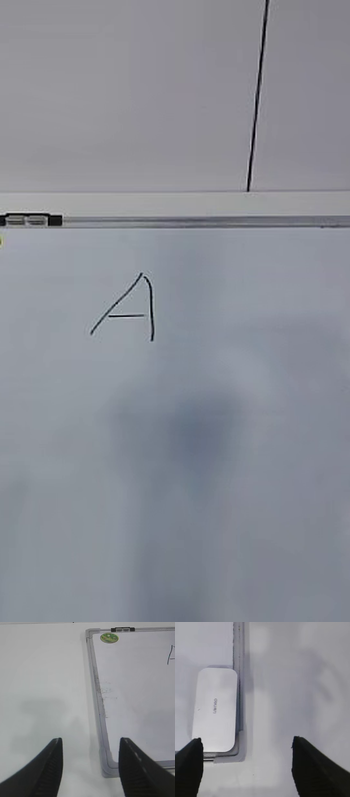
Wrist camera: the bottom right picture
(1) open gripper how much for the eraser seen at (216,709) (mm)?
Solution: roughly 64 millimeters
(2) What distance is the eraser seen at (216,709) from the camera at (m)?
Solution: roughly 0.292 meters
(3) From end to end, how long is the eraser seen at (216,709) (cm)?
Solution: roughly 13.6 centimeters
